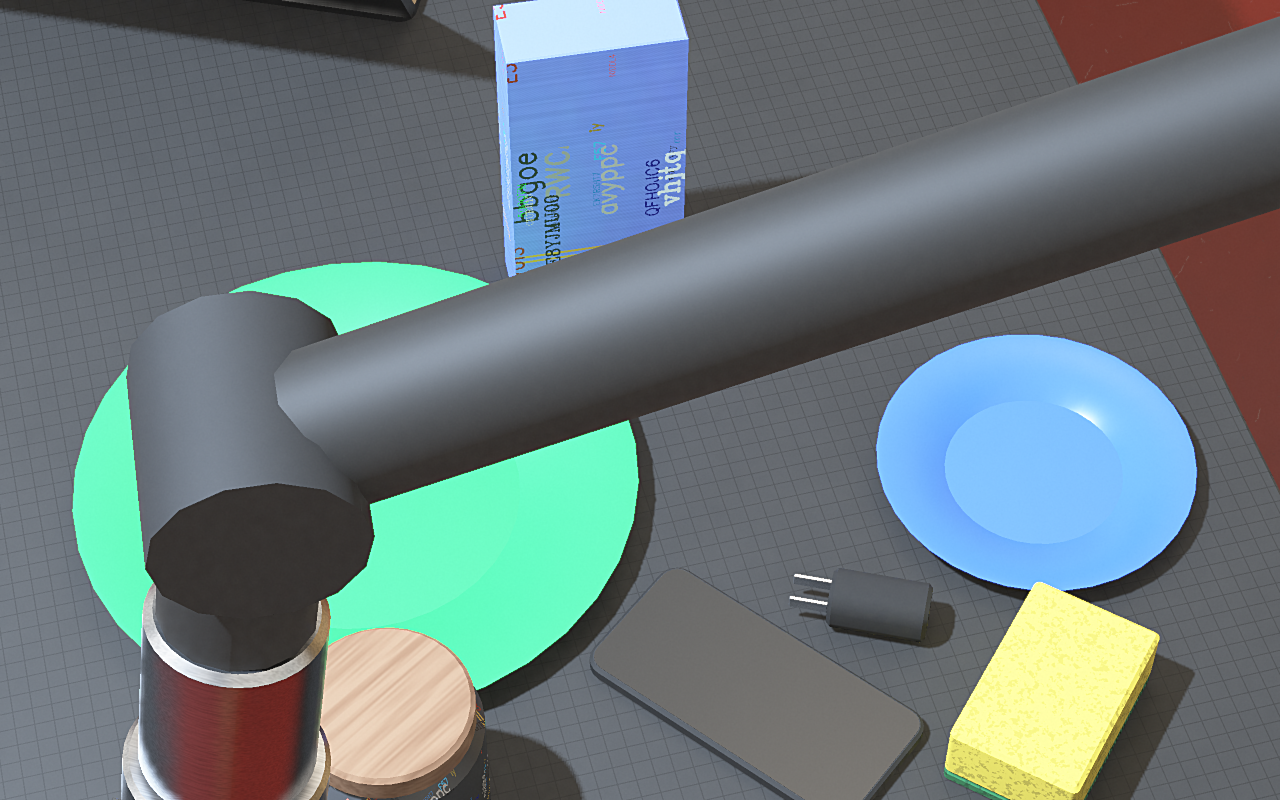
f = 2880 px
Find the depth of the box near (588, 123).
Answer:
136cm.
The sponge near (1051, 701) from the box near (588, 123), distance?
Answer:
34cm.
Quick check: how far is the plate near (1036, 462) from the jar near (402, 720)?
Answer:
37cm.
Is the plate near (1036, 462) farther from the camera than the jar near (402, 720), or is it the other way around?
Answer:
The plate.
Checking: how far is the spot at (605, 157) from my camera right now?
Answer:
138cm.
